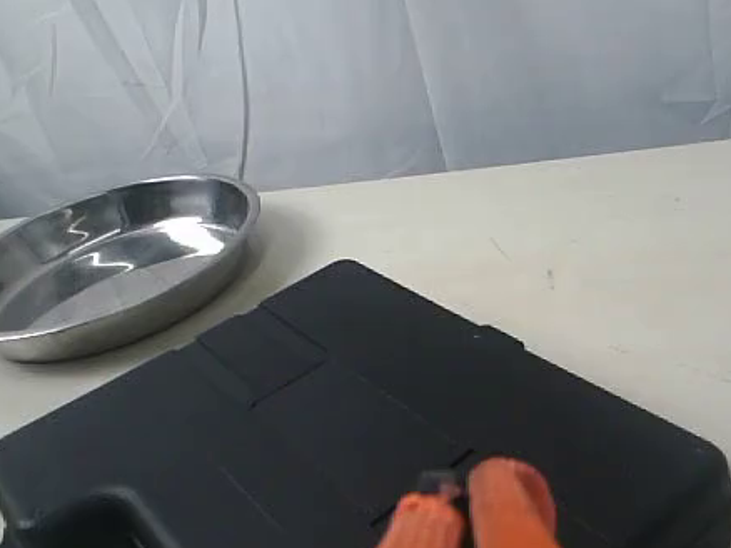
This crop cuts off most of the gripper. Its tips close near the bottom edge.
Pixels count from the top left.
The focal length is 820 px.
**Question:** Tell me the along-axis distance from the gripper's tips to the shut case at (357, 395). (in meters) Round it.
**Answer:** 0.21

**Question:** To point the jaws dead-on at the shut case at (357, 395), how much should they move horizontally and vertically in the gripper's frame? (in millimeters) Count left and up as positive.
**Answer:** (+45, -81)

